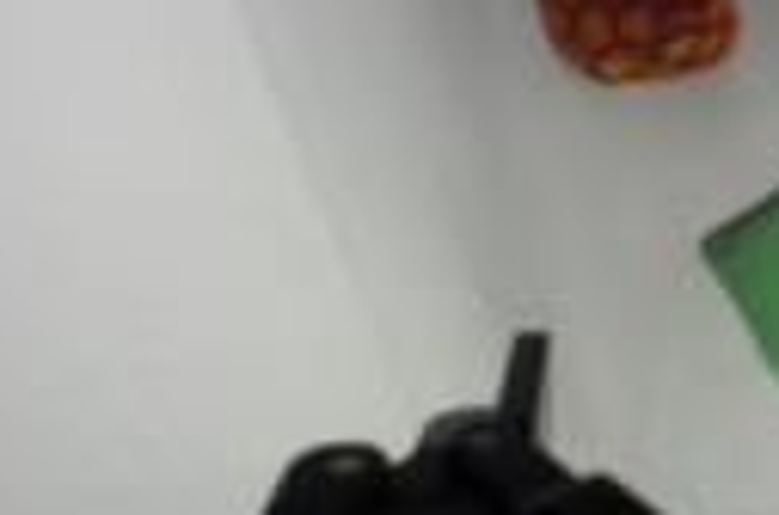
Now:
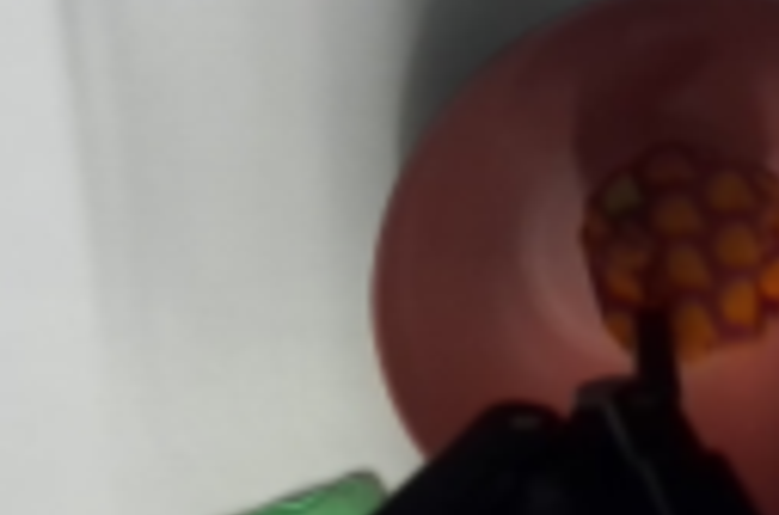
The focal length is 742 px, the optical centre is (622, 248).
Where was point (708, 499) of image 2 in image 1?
on the gripper
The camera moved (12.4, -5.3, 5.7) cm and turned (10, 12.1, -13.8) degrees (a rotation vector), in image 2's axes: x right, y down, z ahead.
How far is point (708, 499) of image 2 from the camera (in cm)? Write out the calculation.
Match in image 1: it moves with the camera, so can't triangulate
Estimated depth ≈ 8.8 cm
